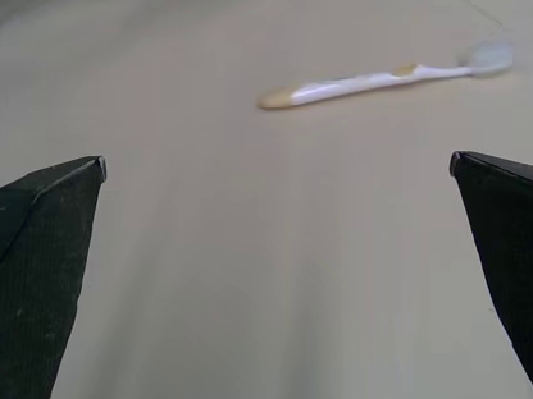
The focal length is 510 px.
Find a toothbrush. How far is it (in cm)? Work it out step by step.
Position in the image: (490, 58)
Edges: (265, 109), (512, 53)
Span in pixels = sqrt((512 - 265)**2 + (109 - 53)**2) = 253 px
True span ~ 18.0 cm
Distance = focal length * true span / span in pixels = 510 * 18.0 / 253 = 36.3 cm
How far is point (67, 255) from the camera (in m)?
0.08
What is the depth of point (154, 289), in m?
0.25
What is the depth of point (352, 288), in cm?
23.9
